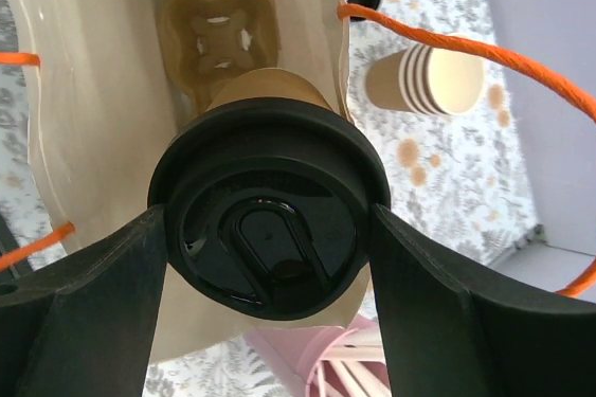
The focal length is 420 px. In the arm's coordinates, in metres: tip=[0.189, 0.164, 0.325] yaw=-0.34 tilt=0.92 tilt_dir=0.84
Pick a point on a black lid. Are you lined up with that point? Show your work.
Black lid: at (269, 183)
Where the gripper would land if lowered vertically: (269, 212)
Gap right in the picture ≈ -0.006 m
Gap up in the picture ≈ 0.012 m
Picture right, in the arm's axes = (cos(yaw), sin(yaw)) = (cos(-0.34), sin(-0.34)) = (0.943, -0.333)
Picture up, in the arm's axes = (-sin(yaw), cos(yaw)) = (0.333, 0.943)
Move = gap right * picture right + gap up * picture up = -0.006 * (0.943, -0.333) + 0.012 * (0.333, 0.943) = (-0.002, 0.013) m
Goal = tip + move = (0.189, 0.164) + (-0.002, 0.013) = (0.187, 0.177) m
Distance to move = sqrt((-0.002)^2 + 0.013^2) = 0.013 m
Lined up (within 0.02 m)? 0.013 < 0.02, so yes
